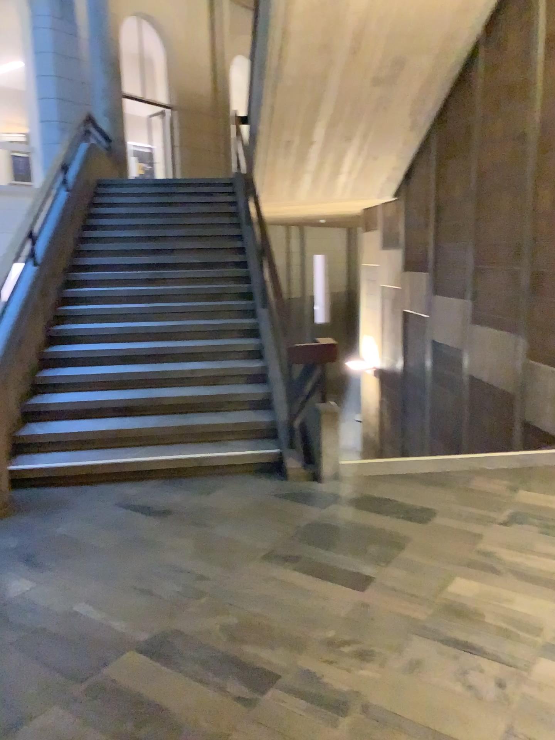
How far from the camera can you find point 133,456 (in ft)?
14.3

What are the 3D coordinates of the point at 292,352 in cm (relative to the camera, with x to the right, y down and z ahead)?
(11, -6, 417)

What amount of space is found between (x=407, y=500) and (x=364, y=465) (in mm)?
713

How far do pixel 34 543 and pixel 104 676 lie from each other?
1.28 metres

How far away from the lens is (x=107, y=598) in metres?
2.79

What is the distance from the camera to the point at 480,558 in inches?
121

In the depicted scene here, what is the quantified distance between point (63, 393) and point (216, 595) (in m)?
2.67

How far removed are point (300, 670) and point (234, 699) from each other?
0.90ft

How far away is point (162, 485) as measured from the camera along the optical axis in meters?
4.16

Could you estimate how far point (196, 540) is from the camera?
334 centimetres

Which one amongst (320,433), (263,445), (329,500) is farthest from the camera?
(263,445)

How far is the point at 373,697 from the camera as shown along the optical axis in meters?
2.14

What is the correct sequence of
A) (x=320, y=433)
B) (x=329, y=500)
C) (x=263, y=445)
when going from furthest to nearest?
(x=263, y=445) > (x=320, y=433) > (x=329, y=500)

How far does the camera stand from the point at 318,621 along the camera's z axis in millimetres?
2578

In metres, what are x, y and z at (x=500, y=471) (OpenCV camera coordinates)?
(1.55, 0.76, 4.27)

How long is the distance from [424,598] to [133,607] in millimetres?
1290

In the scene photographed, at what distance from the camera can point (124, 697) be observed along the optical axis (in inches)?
85.3

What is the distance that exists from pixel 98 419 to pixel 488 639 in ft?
10.6

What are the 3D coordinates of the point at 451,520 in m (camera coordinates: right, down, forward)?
(0.99, 0.90, 3.50)

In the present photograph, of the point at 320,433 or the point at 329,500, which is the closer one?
the point at 329,500

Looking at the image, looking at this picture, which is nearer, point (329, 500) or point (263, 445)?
point (329, 500)

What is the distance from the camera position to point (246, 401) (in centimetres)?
496
